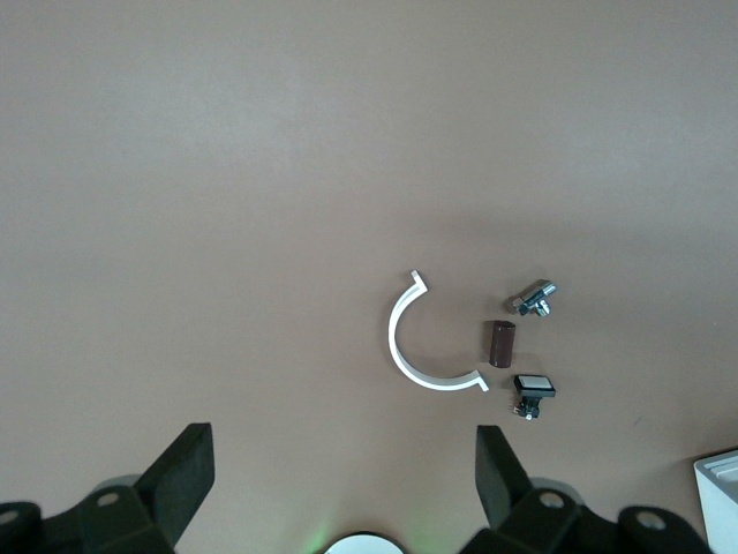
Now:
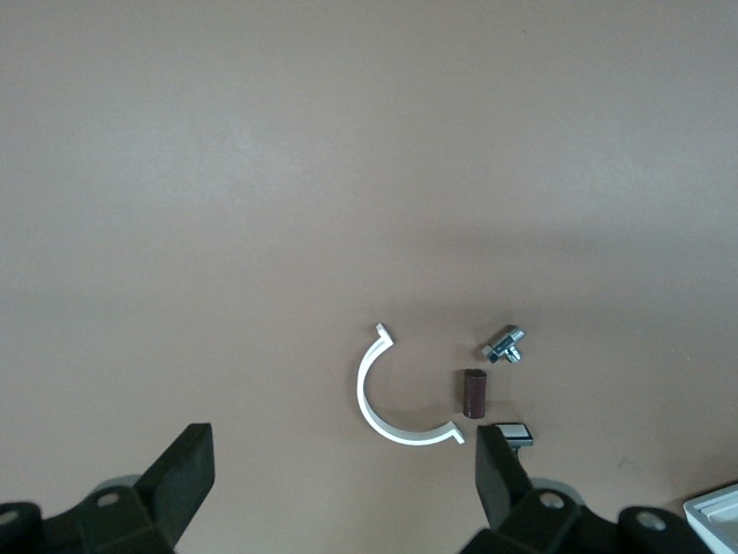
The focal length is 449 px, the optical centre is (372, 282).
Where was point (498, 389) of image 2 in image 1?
[525, 341]
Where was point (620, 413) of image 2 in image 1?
[642, 373]
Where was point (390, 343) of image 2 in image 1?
[424, 290]
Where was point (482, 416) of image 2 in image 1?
[508, 366]
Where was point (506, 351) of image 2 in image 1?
[537, 305]
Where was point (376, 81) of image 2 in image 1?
[429, 24]
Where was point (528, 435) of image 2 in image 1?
[551, 387]
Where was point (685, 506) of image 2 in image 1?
[695, 464]
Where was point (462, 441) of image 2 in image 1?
[487, 389]
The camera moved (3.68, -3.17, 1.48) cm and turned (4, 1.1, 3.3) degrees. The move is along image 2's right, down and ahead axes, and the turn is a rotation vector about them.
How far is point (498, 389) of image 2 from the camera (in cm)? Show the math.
Match in image 1: (525, 341)
Lens distortion: small
With the camera's turn undone = (525, 341) rotated by (-4, -1.1, -3.3) degrees = (521, 364)
Shift in y = 364 - 389 = -25 px
Pixels from centre = 364 - 282 = 82 px
Depth = (focal length * move down - pixels from centre * move ahead) / shift = (449 * (-3.17) - 82 * 1.48) / (-25) = (-1423.33 - 121.36) / (-25) = -1544.69 / (-25) = 61.8 cm
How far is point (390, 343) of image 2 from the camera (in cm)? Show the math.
Match in image 1: (424, 290)
Lens distortion: small
With the camera's turn undone = (424, 290) rotated by (-4, -1.1, -3.3) degrees = (417, 319)
Shift in x = 417 - 390 = 27 px
Pixels from centre = 417 - 372 = 45 px
Depth = (focal length * move right - pixels from centre * move ahead) / shift = (449 * 3.68 - 45 * 1.48) / 27 = (1652.32 - 66.6) / 27 = 1585.72 / 27 = 58.7 cm
